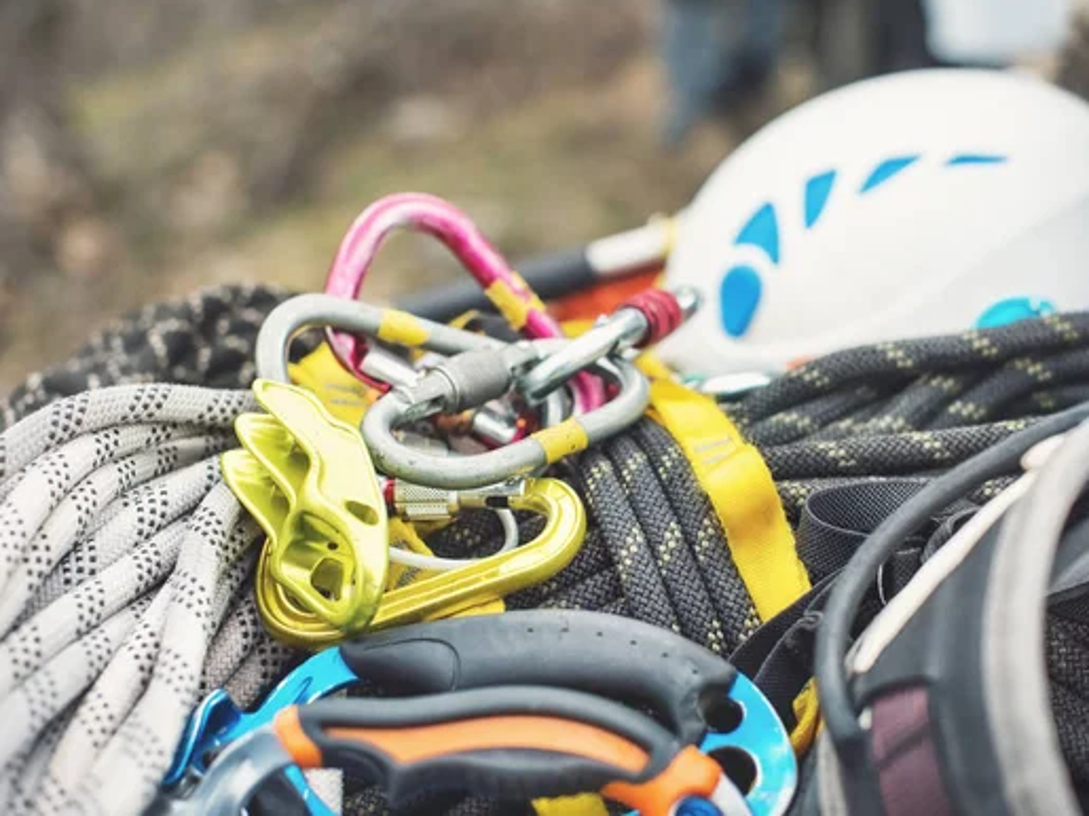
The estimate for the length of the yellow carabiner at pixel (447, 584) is 10.4 cm.
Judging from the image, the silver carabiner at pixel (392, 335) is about 10.6 cm long.
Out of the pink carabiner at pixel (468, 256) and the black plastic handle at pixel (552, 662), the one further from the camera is the pink carabiner.
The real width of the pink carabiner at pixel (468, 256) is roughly 7.3 cm.
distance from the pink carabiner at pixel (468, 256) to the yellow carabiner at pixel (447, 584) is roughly 17.4 cm
